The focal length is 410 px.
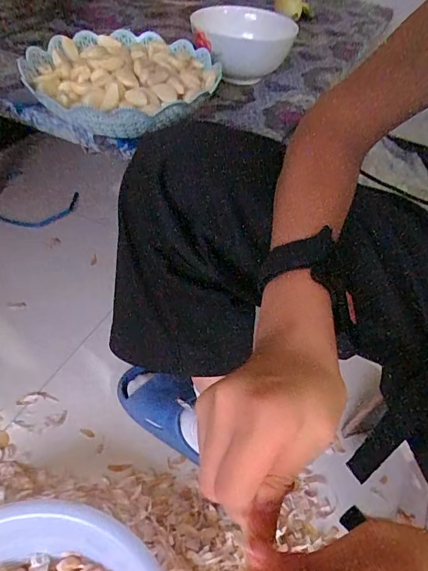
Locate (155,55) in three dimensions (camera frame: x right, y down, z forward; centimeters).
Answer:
(-6.8, -26.5, 46.9)

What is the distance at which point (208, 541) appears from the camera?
0.505 m

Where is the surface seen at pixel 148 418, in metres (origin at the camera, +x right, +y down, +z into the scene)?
(-0.098, 0.197, 0.603)

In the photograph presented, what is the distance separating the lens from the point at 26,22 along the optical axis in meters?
0.637

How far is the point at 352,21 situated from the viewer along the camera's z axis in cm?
75.5

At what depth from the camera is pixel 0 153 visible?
92.3cm

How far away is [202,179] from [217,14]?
0.321 m

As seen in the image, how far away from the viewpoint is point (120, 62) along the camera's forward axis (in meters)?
0.435

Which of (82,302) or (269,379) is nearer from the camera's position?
(269,379)

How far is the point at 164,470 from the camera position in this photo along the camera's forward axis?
58.2cm

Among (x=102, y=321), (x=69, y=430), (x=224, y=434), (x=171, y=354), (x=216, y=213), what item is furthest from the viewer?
(x=102, y=321)

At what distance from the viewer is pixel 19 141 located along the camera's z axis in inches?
35.63

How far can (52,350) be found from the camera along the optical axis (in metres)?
0.690

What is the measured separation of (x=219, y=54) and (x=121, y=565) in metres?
0.618

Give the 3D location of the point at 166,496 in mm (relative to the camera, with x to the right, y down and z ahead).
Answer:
(-65, 290, 556)

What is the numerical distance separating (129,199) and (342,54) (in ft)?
1.721

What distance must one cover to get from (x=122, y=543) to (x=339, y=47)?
80.3cm

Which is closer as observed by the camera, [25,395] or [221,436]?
[221,436]

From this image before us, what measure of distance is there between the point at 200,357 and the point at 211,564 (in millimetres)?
260

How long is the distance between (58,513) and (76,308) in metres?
0.369

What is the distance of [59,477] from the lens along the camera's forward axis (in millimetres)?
565

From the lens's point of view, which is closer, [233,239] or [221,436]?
[221,436]

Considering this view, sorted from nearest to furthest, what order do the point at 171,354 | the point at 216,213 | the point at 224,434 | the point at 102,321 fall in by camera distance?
the point at 224,434, the point at 216,213, the point at 171,354, the point at 102,321
